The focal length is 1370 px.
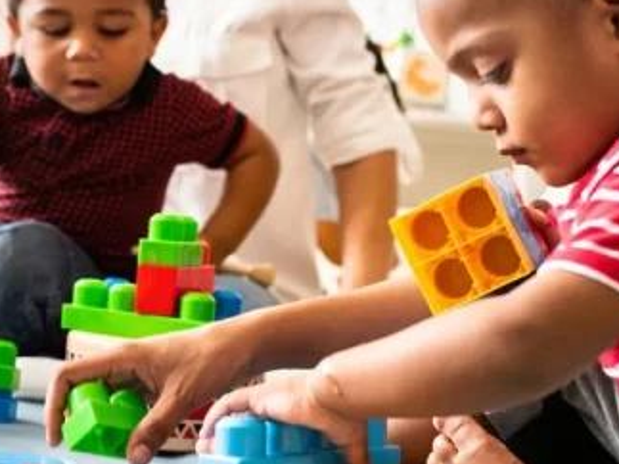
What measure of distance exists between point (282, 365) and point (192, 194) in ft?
3.72

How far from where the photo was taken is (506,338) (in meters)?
0.79

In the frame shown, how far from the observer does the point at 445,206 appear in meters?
0.98

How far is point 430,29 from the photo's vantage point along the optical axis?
954mm

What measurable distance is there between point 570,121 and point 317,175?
167 cm

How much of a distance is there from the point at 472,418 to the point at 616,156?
0.31 metres

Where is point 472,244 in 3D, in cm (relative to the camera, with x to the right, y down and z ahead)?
(12, 1, 98)

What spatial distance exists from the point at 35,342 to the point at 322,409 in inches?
32.1

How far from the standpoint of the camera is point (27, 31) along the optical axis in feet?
6.01

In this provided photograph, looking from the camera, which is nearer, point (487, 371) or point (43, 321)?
point (487, 371)

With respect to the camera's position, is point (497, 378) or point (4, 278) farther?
point (4, 278)

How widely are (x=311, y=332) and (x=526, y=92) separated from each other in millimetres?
299

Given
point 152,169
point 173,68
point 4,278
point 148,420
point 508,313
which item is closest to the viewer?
point 508,313

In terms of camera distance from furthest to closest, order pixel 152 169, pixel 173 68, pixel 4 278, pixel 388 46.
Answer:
pixel 388 46, pixel 173 68, pixel 152 169, pixel 4 278

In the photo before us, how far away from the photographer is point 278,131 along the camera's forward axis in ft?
7.63

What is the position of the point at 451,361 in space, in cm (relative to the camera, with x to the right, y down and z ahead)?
(8, 8, 82)

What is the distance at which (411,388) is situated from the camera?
0.84 metres

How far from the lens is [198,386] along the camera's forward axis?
1.04 m

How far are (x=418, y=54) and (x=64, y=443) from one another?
7.58ft

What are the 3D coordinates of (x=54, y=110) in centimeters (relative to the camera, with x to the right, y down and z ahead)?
(-35, -17, 188)

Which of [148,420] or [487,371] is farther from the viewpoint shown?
[148,420]

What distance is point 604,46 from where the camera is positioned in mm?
903

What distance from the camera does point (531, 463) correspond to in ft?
3.64
